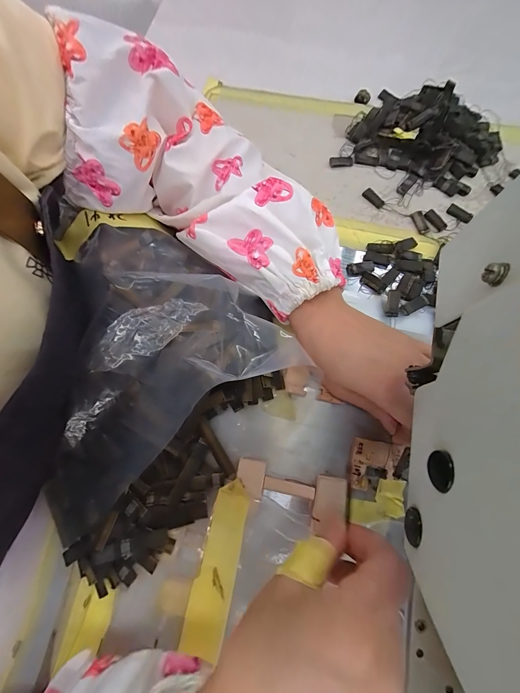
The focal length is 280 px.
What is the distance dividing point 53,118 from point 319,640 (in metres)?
0.293

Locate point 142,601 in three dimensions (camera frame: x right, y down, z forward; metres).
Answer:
(-0.083, 0.181, 0.197)

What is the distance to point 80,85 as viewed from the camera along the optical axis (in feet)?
0.517

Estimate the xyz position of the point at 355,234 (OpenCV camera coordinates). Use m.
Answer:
(0.093, -0.110, 0.272)

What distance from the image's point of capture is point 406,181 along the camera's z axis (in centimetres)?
28.3

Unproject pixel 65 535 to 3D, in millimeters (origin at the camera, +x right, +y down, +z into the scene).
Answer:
(-135, 132, 194)

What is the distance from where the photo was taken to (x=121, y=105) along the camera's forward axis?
0.168m

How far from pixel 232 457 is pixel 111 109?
24.3cm

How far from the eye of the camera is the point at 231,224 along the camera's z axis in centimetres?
19.4

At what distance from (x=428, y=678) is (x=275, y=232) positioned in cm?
31.3

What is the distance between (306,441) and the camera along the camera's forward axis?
22.4 cm

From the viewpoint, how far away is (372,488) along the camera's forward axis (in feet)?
0.708

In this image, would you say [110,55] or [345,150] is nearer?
[110,55]

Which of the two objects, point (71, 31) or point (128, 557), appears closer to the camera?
point (71, 31)

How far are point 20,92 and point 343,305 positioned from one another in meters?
0.226

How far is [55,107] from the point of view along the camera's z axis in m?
0.160

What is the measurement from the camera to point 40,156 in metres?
0.168

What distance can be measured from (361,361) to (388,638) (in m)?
0.132

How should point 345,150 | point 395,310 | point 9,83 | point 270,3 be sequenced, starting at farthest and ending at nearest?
1. point 270,3
2. point 345,150
3. point 395,310
4. point 9,83

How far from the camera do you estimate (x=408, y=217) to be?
0.910 ft

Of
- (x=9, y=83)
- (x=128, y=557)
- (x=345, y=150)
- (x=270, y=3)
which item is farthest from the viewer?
(x=270, y=3)

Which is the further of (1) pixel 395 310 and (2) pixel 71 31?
(1) pixel 395 310

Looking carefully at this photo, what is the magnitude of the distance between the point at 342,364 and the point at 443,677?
0.213 m
